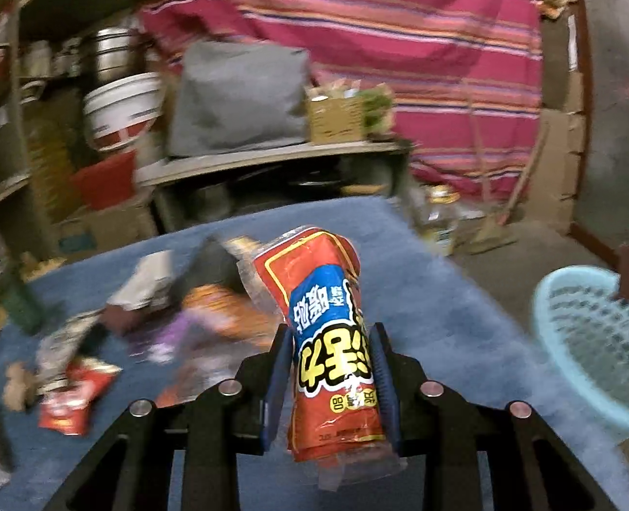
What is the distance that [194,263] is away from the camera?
11.93 inches

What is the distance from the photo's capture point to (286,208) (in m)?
0.505

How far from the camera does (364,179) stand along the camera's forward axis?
0.910 meters

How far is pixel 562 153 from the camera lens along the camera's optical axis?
1.157 m

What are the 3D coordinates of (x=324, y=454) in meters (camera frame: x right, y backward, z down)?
(0.002, -0.076, 0.060)

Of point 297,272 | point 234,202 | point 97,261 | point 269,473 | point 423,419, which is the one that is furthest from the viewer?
point 234,202

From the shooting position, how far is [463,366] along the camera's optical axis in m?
0.212

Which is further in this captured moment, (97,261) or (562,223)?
(562,223)

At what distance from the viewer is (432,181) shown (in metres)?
1.280

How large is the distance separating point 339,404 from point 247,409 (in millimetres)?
28

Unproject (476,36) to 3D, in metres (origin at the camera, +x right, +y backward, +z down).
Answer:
(0.720, -0.946, -1.011)

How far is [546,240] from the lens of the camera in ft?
4.130

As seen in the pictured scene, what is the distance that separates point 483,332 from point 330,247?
7.88 inches

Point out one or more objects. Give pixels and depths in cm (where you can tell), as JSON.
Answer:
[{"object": "blue-covered table", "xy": [427, 289], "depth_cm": 30.0}, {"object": "basket", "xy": [607, 338]}]

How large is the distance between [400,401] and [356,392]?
0.017m

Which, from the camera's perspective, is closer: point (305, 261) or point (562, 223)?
point (305, 261)

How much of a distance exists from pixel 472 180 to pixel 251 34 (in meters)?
1.174

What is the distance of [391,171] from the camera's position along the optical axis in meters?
0.859
